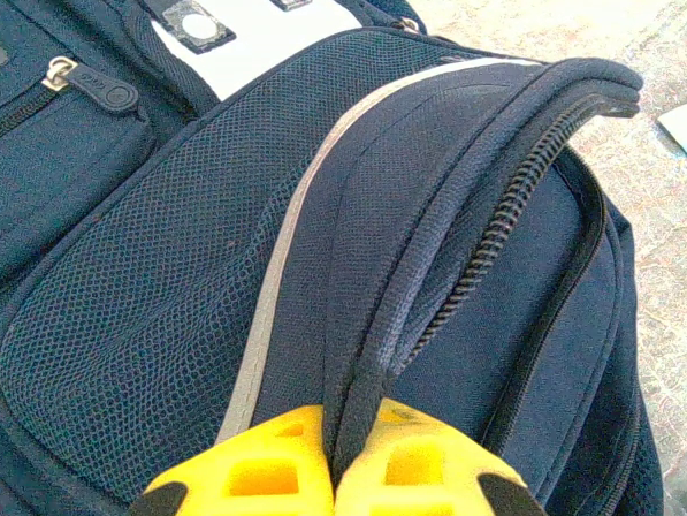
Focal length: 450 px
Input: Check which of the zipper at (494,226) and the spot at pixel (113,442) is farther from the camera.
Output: The spot at pixel (113,442)
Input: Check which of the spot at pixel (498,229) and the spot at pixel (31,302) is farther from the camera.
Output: The spot at pixel (31,302)
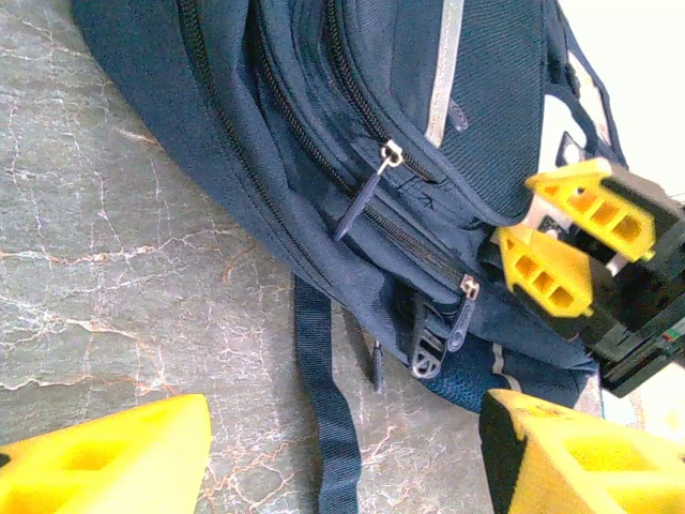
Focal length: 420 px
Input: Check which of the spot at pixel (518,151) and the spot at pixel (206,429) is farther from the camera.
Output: The spot at pixel (518,151)
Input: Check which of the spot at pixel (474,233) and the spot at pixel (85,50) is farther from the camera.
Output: The spot at pixel (474,233)
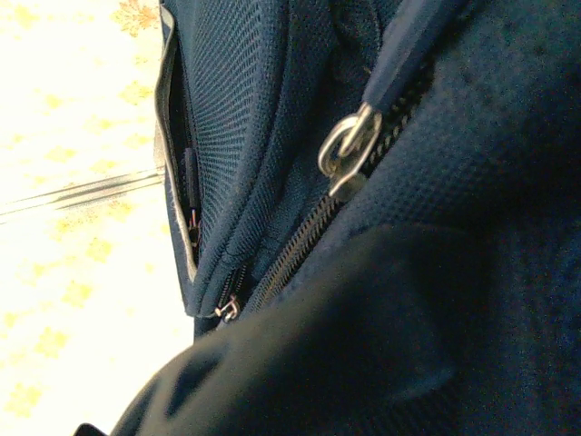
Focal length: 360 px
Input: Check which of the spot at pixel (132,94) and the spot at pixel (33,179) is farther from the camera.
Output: The spot at pixel (33,179)
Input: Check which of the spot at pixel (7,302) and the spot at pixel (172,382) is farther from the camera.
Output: The spot at pixel (7,302)
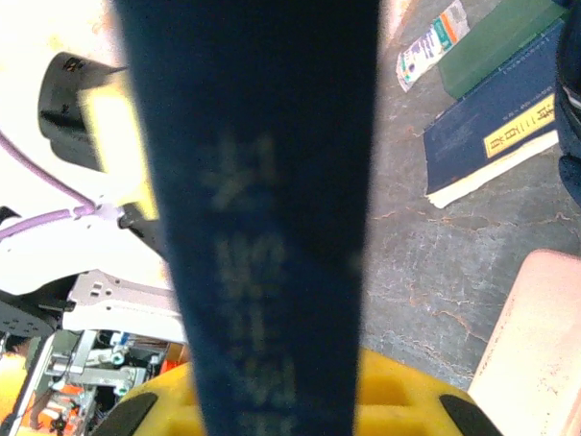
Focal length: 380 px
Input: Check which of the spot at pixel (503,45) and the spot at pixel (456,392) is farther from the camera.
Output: The spot at pixel (503,45)
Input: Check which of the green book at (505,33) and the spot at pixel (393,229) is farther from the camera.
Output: The spot at pixel (393,229)
